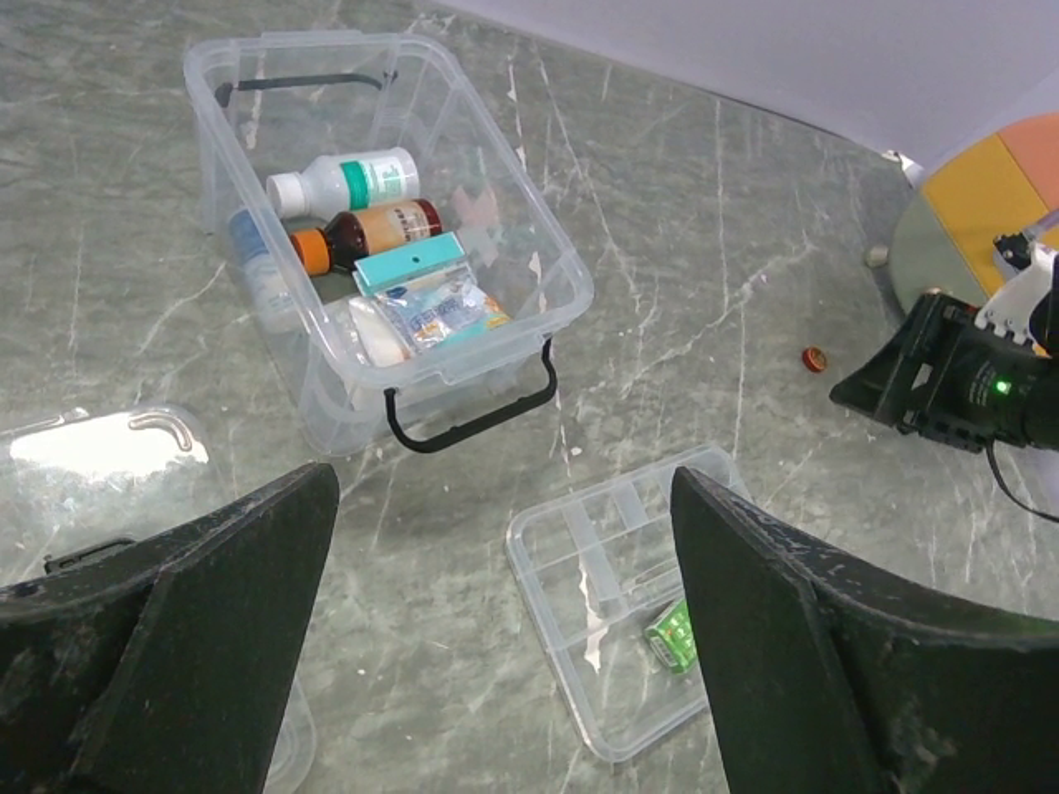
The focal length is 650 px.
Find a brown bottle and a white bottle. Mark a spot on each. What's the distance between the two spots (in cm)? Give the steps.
Brown bottle: at (354, 235), depth ≈ 42.5 cm
White bottle: at (340, 182), depth ≈ 43.7 cm
Offset in the image plane ≈ 4.1 cm
Depth offset = 43.7 - 42.5 = 1.2 cm
Total distance = sqrt(offset in the image plane^2 + depth offset^2) = sqrt(4.1^2 + 1.2^2) = 4.3 cm
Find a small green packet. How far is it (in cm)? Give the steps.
Pixel: (670, 637)
Opposite edges: (663, 611), (676, 672)
Size in the image = sqrt((676 - 663)^2 + (672 - 611)^2) = 62 px
Real size ≈ 4.0 cm
Depth = focal length * real size / size in the image = 650 * 4.0 / 62 = 41.9 cm
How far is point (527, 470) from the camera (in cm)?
45.5
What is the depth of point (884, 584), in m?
0.081
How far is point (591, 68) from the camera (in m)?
0.682
